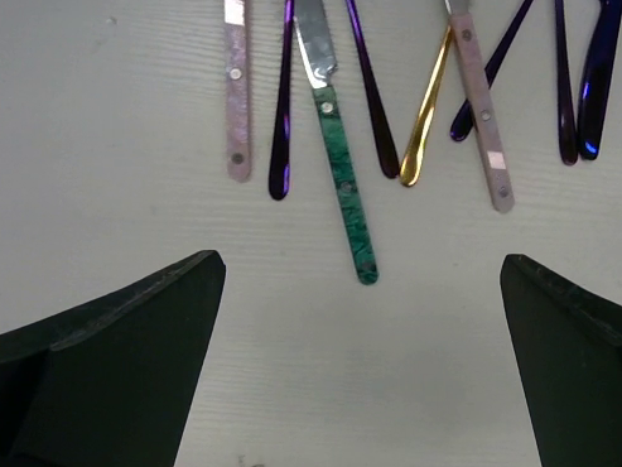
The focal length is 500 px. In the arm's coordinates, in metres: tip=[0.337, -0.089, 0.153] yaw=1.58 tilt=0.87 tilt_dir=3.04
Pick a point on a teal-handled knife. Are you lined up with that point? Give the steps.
Teal-handled knife: pixel (343, 181)
Spot straight below the gripper: (339, 230)
Gap right in the picture ≈ 0.002 m
Gap up in the picture ≈ 0.028 m
Picture right, in the arm's axes = (cos(yaw), sin(yaw)) = (cos(1.58), sin(1.58)) = (-0.009, 1.000)
Picture up, in the arm's axes = (-sin(yaw), cos(yaw)) = (-1.000, -0.009)
Move = gap right × picture right + gap up × picture up = 0.002 × (-0.009, 1.000) + 0.028 × (-1.000, -0.009) = (-0.028, 0.002) m
Target = tip + move = (0.337, -0.089) + (-0.028, 0.002) = (0.309, -0.087) m
Distance to move = √((-0.028)² + 0.002²) = 0.028 m
Lined up (within 0.02 m)? 0.028 ≥ 0.02, so no
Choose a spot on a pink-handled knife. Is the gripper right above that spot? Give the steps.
Pink-handled knife: pixel (481, 112)
Spot straight below the gripper: (339, 230)
Gap right in the picture ≈ 0.081 m
Gap up in the picture ≈ 0.068 m
Picture right, in the arm's axes = (cos(yaw), sin(yaw)) = (cos(1.58), sin(1.58)) = (-0.009, 1.000)
Picture up, in the arm's axes = (-sin(yaw), cos(yaw)) = (-1.000, -0.009)
Move = gap right × picture right + gap up × picture up = 0.081 × (-0.009, 1.000) + 0.068 × (-1.000, -0.009) = (-0.069, 0.080) m
Target = tip + move = (0.337, -0.089) + (-0.069, 0.080) = (0.268, -0.009) m
Distance to move = √((-0.069)² + 0.080²) = 0.106 m
Lined up (within 0.02 m)? 0.106 ≥ 0.02, so no
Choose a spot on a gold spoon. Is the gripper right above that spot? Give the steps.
Gold spoon: pixel (430, 99)
Spot straight below the gripper: (339, 230)
Gap right in the picture ≈ 0.053 m
Gap up in the picture ≈ 0.077 m
Picture right, in the arm's axes = (cos(yaw), sin(yaw)) = (cos(1.58), sin(1.58)) = (-0.009, 1.000)
Picture up, in the arm's axes = (-sin(yaw), cos(yaw)) = (-1.000, -0.009)
Move = gap right × picture right + gap up × picture up = 0.053 × (-0.009, 1.000) + 0.077 × (-1.000, -0.009) = (-0.077, 0.052) m
Target = tip + move = (0.337, -0.089) + (-0.077, 0.052) = (0.260, -0.037) m
Distance to move = √((-0.077)² + 0.052²) = 0.093 m
Lined up (within 0.02 m)? 0.093 ≥ 0.02, so no
